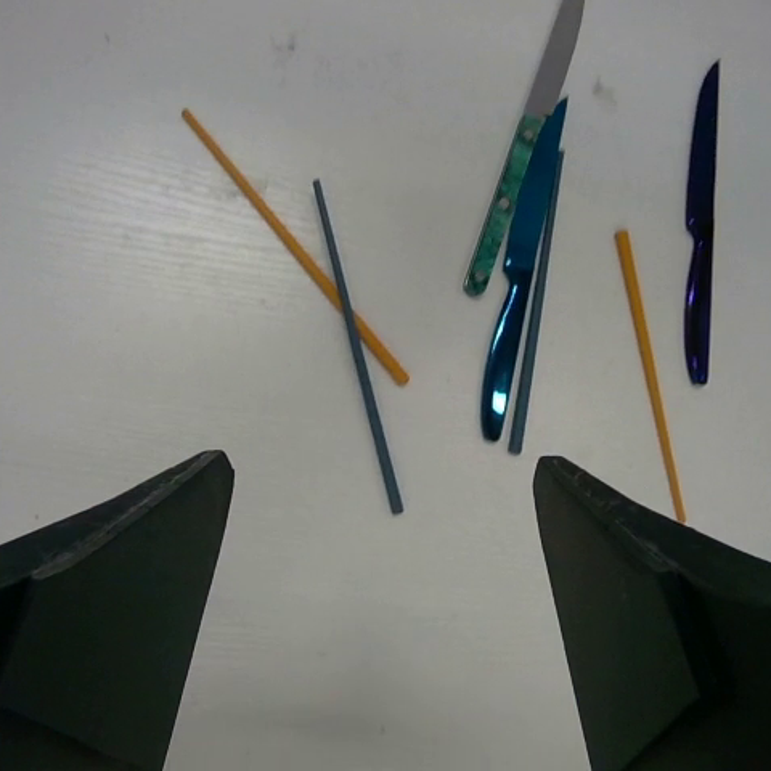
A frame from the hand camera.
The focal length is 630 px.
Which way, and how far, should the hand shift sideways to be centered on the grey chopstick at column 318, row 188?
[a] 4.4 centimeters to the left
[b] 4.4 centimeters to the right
[a]
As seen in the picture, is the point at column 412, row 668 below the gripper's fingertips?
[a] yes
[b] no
[a]
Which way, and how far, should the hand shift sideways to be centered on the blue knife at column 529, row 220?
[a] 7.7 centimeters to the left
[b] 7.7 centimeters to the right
[b]
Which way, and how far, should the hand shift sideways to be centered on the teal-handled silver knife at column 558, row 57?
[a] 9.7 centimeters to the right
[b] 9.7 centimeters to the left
[a]
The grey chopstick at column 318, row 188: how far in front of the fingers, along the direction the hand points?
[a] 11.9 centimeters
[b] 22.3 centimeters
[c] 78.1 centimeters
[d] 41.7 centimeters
[b]
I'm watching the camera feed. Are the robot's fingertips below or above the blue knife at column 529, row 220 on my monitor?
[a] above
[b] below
[b]
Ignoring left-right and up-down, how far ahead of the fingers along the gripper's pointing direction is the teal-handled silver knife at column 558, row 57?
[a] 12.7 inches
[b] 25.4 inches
[a]
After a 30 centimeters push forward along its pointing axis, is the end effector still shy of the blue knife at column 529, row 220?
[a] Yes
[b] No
[b]
